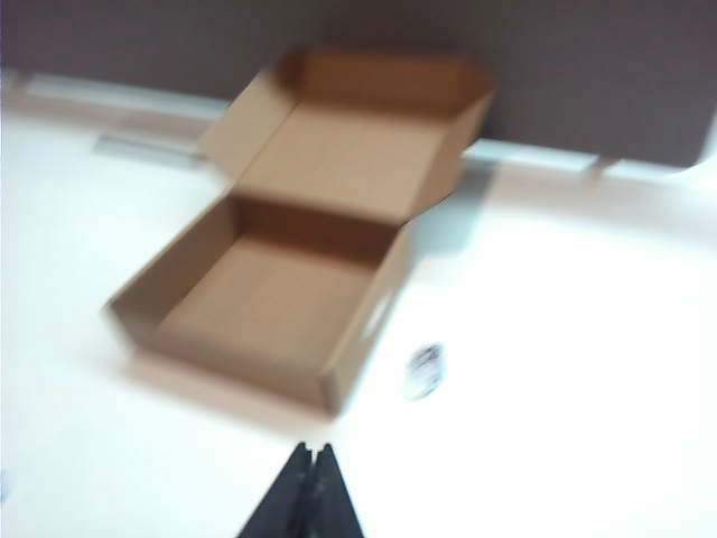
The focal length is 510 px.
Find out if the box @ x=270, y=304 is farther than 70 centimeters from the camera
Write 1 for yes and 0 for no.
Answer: 0
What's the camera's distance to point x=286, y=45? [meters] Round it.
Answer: About 0.66 meters.
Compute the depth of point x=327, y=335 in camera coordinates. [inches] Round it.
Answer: 18 inches from the camera.
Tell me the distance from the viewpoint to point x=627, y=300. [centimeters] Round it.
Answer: It's about 46 centimeters away.
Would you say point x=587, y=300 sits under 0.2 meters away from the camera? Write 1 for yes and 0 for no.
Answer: 0
